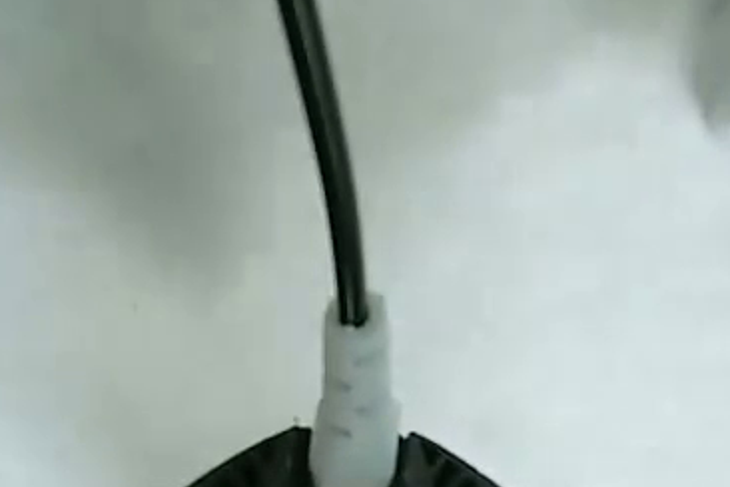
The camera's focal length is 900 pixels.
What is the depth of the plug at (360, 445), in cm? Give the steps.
Actual size ~ 1.2 cm
Opposite edges: (311, 441), (398, 449)
Apparent size = sqrt((398 - 311)**2 + (449 - 441)**2) = 87 px
Distance = focal length * actual size / apparent size = 900 * 1.2 / 87 = 12.4 cm
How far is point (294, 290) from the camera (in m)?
0.165
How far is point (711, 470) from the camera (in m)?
0.184
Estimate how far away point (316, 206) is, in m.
0.153
